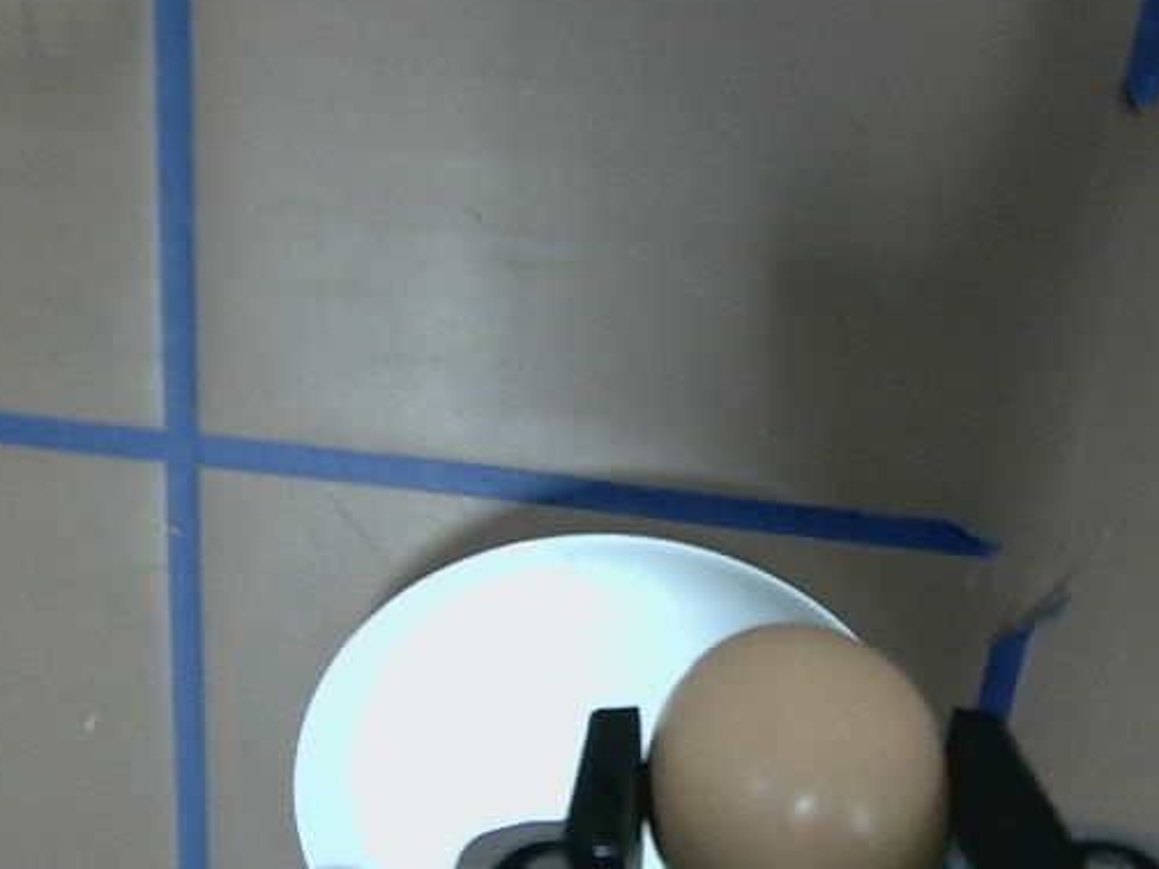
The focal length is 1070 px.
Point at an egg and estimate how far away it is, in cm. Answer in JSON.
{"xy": [800, 789], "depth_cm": 12.8}
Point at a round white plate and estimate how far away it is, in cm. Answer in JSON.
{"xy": [475, 724], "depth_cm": 30.9}
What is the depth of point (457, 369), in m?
0.28
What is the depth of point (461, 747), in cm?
31.1
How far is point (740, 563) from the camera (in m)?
0.28
